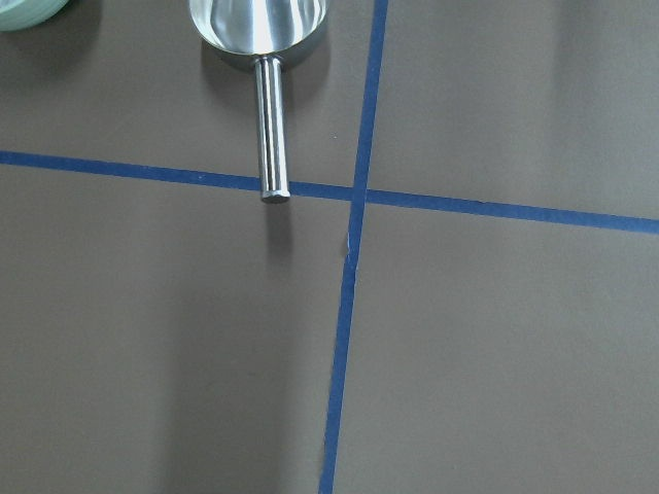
is the camera less than 20 centimeters away from the surface at <472, 274>
[1] No [2] Yes

1

Along the viewing direction, how far away is the surface at <585, 184>?
[1] 70.3 centimeters [2] 142.9 centimeters [3] 290.6 centimeters [4] 34.6 centimeters

4

Could you estimate how far the surface at <23, 241> is from the camera?
[1] 7.6 centimeters [2] 21.3 centimeters [3] 12.7 centimeters [4] 35.5 centimeters

4

